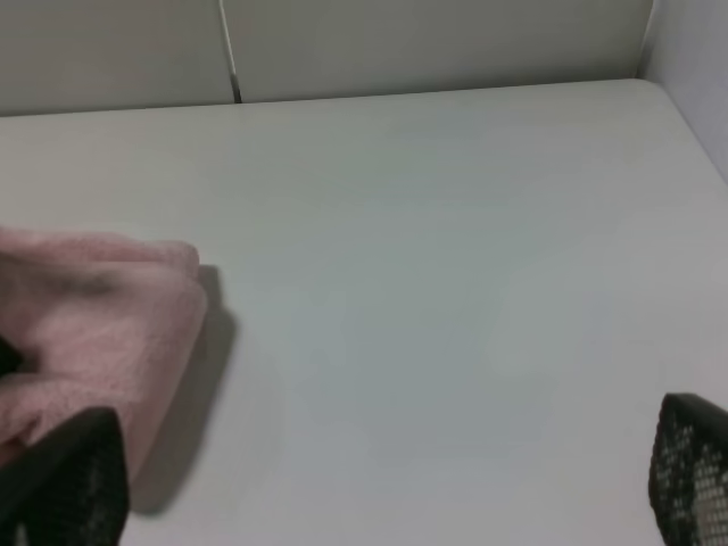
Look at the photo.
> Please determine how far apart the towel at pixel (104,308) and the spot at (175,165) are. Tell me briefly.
Approximately 20.2 cm.
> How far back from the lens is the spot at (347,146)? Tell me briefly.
It's about 63.2 cm away.
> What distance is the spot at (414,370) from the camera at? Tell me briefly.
45.1 cm or so.
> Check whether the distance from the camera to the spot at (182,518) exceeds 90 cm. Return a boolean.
false
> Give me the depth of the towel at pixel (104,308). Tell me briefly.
Looks like 45.8 cm.
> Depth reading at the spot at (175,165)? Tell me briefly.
62.0 cm or so.
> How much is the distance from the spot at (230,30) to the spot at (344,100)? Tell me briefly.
About 13.4 cm, straight-line.
